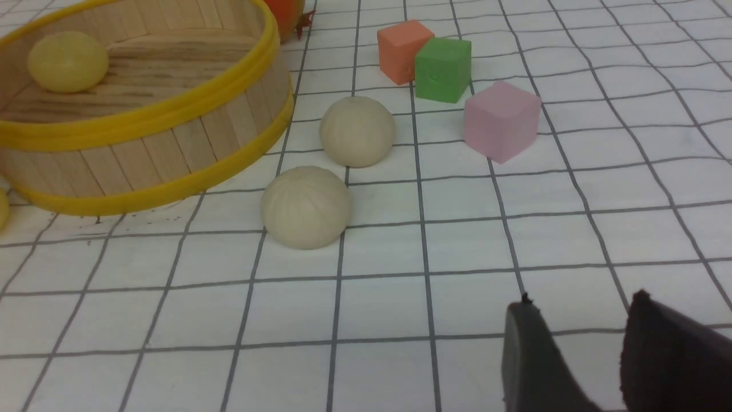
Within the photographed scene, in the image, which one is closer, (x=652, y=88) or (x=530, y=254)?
(x=530, y=254)

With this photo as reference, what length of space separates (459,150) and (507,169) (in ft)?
0.113

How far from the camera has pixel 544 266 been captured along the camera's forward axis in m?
0.272

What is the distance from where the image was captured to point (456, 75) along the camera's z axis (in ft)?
1.233

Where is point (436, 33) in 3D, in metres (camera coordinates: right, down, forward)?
(0.054, -0.166, 0.475)

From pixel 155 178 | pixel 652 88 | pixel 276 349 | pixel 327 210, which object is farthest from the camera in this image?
pixel 652 88

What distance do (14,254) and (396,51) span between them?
29.8 centimetres

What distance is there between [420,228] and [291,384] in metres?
0.110

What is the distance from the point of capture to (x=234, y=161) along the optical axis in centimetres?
35.2

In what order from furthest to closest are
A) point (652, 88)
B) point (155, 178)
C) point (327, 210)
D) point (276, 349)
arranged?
point (652, 88), point (155, 178), point (327, 210), point (276, 349)

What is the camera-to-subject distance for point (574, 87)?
0.387 meters

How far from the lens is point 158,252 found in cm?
31.3

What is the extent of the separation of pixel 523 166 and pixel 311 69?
21.2cm

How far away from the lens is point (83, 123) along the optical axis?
11.66 inches

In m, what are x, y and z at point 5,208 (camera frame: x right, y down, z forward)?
(-0.249, -0.005, 0.348)

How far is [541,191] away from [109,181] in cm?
26.5

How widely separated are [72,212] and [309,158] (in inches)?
6.29

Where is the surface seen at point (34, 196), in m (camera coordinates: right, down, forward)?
(-0.228, -0.013, 0.346)

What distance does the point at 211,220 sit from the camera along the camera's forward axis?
0.326 meters

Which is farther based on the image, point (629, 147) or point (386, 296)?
point (629, 147)

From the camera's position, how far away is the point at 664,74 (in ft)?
1.263

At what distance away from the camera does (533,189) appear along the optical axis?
31.5 centimetres

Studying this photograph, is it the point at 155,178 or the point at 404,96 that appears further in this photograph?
the point at 404,96
